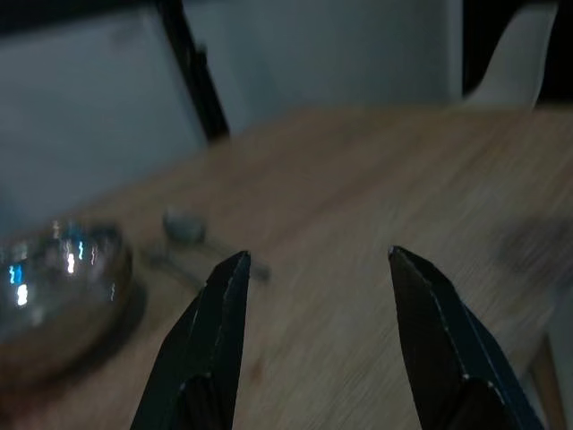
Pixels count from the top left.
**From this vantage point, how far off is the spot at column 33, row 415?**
About 27.9 cm.

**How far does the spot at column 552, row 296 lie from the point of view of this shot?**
About 24.7 cm.

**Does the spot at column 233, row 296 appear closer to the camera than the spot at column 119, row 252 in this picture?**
Yes.

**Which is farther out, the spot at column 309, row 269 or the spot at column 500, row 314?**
The spot at column 309, row 269.

